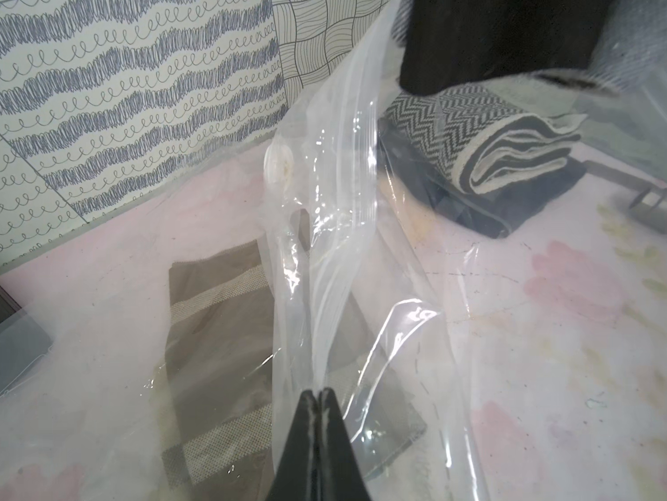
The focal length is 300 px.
(1) Which one is closer up, the spot at pixel <651, 343> or the spot at pixel <72, 191>?
Solution: spot at pixel <651, 343>
(2) Pick the nearer of the spot at pixel <515, 234> and the spot at pixel <516, 318>.
Solution: spot at pixel <516, 318>
(3) Identify whichever of the spot at pixel <346, 10> and the spot at pixel <500, 111> lies farther from the camera.
Solution: spot at pixel <346, 10>
(4) Estimate the camera's range to the spot at pixel <98, 191>. Report lengths in mm. Number only.
Solution: 469
(5) What is the direct line distance between the spot at pixel <500, 111> and the spot at pixel <72, 191>? Report lengths in mm. Number only.
Solution: 621
(6) Between the spot at pixel <515, 234> and the spot at pixel <651, 343>, what's the distance? Report lengths in mm. Number only.
Solution: 164
